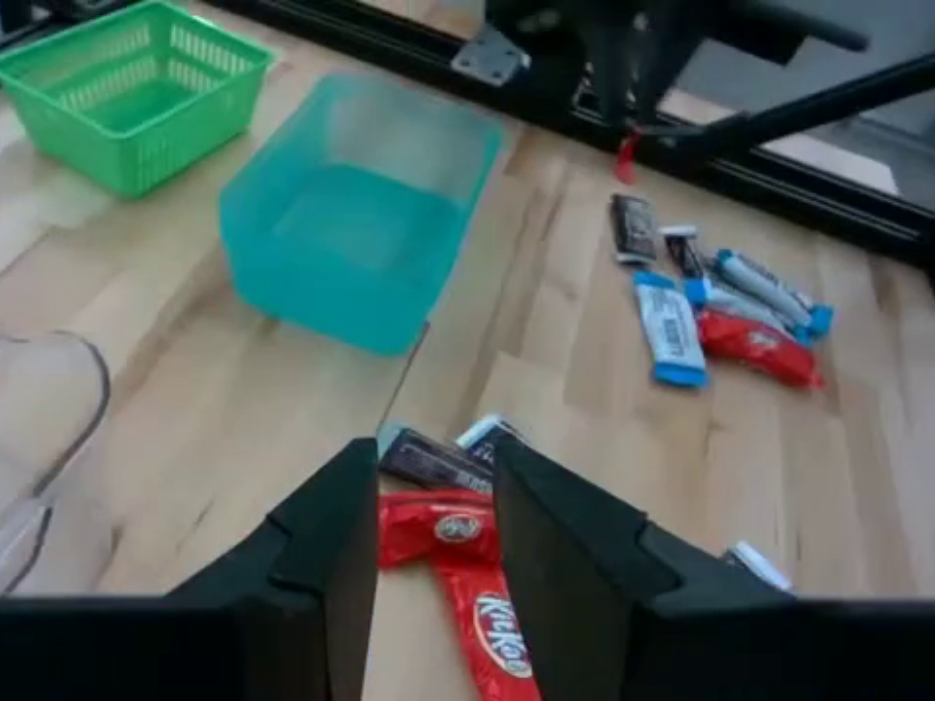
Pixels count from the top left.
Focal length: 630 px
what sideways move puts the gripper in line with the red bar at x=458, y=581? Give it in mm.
23 mm right
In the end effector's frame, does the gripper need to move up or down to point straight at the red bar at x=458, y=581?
down
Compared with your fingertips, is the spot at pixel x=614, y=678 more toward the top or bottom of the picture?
bottom
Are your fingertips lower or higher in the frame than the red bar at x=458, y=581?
higher
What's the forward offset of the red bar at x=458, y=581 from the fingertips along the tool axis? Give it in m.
0.127 m
